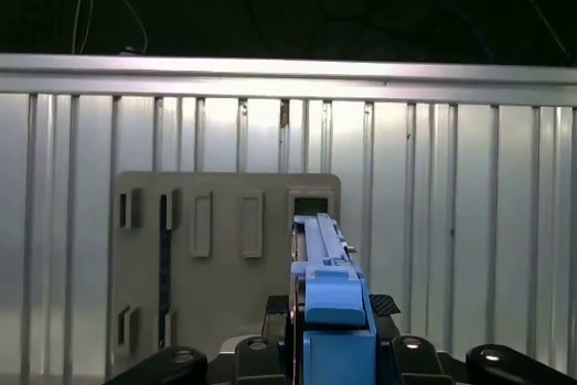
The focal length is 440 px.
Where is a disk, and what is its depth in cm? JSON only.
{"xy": [329, 264], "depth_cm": 15.6}
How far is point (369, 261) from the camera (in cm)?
41.1
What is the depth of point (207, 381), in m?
0.11
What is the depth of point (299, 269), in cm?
15.3
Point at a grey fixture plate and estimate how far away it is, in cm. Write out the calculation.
Position in the image: (225, 254)
Edges: (226, 173), (226, 339)
Size in pixels = 339 − 173 = 166 px
Actual size ≈ 15.2 cm
Distance from the camera = focal length × actual size / size in pixels = 440 × 15.2 / 166 = 40.3 cm
